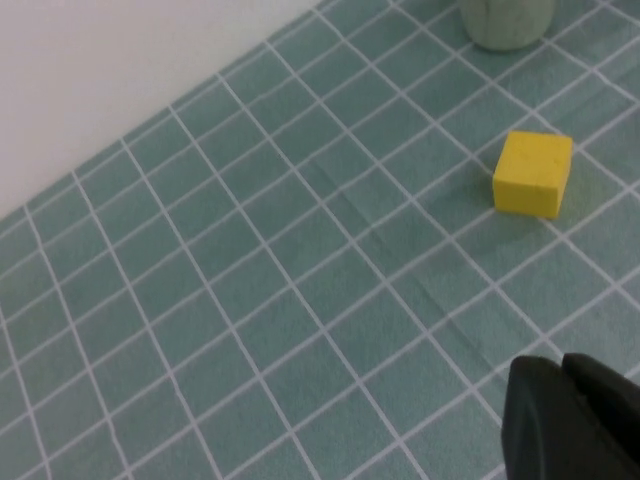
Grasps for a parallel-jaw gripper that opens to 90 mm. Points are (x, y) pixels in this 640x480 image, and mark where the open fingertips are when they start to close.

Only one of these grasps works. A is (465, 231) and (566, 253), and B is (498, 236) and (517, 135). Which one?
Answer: B

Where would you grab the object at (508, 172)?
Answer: [[485, 178], [584, 195]]

